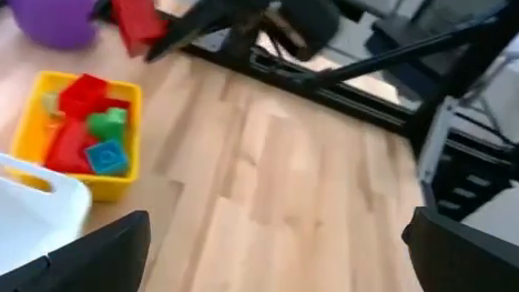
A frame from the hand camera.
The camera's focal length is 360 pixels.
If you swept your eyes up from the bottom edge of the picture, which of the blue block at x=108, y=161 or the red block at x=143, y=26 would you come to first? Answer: The blue block.
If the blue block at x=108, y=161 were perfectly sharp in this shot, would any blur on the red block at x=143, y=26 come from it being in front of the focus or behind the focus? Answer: In front of the focus.
